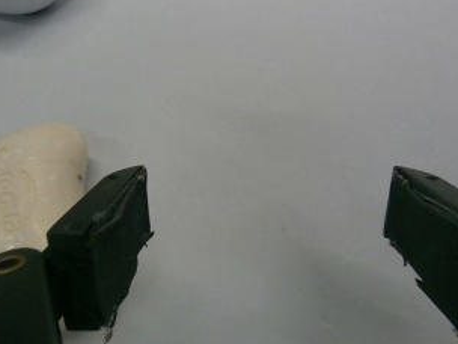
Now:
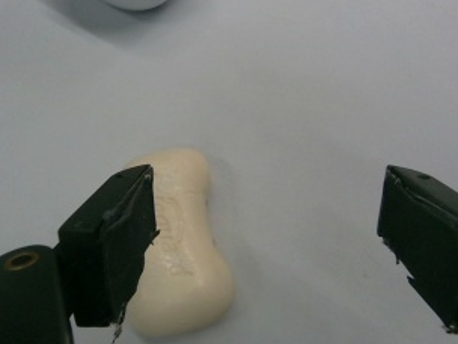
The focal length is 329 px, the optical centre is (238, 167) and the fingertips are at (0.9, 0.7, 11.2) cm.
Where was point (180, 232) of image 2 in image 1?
[29, 206]
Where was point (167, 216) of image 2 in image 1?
[15, 191]
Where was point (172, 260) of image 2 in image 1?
[15, 240]
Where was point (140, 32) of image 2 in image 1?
[23, 35]
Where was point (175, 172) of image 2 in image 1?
[31, 143]
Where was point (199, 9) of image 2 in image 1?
[91, 8]
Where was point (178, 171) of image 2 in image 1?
[35, 142]
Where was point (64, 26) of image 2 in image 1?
out of view
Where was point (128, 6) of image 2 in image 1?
[7, 10]
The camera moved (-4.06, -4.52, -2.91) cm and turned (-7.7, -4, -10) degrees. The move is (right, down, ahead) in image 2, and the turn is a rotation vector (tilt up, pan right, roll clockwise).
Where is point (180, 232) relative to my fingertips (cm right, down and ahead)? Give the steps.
In image 1: (29, 206)
Lens distortion: small
With the camera's turn undone = (29, 206) rotated by (7.7, 4, 10) degrees = (60, 128)
Disparity in x = 60 - 180 = -120 px
Pixels from centre = 60 - 238 = -178 px
Depth = (focal length * move right - pixels from centre * move ahead) / disparity = (329 * (-4.06) - (-178) * (-2.91)) / (-120) = (-1335.74 - 517.98) / (-120) = -1853.72 / (-120) = 15.4 cm
Right of the camera = (x - centre x) * depth / focal length = (180 - 238) * 15.4 / 329 = -2.7 cm
Down from the camera = (y - centre y) * depth / focal length = (232 - 167) * 15.4 / 329 = 3.0 cm
Offset = (right, down, depth) - fingertips = (-2.7, 3.0, 15.4) - (0.9, 0.7, 11.2) = (-3.6, 2.3, 4.2) cm
Is that point where the fingertips would close? no
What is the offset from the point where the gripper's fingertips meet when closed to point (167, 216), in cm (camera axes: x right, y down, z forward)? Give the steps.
In image 1: (15, 191)
Lens distortion: small
With the camera's turn undone = (15, 191) rotated by (7.7, 4, 10) degrees = (49, 111)
Disparity in x = 49 - 167 = -118 px
Pixels from centre = 49 - 238 = -189 px
Depth = (focal length * move right - pixels from centre * move ahead) / disparity = (329 * (-4.06) - (-189) * (-2.91)) / (-118) = (-1335.74 - 549.99) / (-118) = -1885.73 / (-118) = 16.0 cm
Right of the camera = (x - centre x) * depth / focal length = (167 - 238) * 16.0 / 329 = -3.5 cm
Down from the camera = (y - centre y) * depth / focal length = (216 - 167) * 16.0 / 329 = 2.4 cm
Offset = (right, down, depth) - fingertips = (-3.5, 2.4, 16.0) - (0.9, 0.7, 11.2) = (-4.4, 1.7, 4.8) cm
Is that point where the fingertips would close? no
